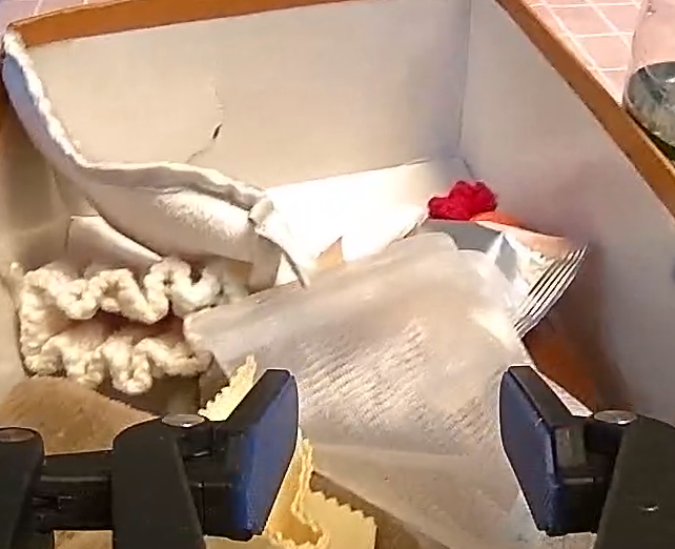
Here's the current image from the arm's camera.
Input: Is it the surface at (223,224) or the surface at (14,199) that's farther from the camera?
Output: The surface at (14,199)
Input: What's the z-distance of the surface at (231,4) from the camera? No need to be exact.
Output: 12 inches
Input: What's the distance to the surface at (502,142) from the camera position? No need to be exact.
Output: 13 inches
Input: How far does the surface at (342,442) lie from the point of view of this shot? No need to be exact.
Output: 8 inches
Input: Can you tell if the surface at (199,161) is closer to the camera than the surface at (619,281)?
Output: No
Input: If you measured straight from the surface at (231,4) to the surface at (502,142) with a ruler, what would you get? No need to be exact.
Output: 5 inches
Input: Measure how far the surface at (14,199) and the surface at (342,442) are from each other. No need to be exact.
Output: 6 inches
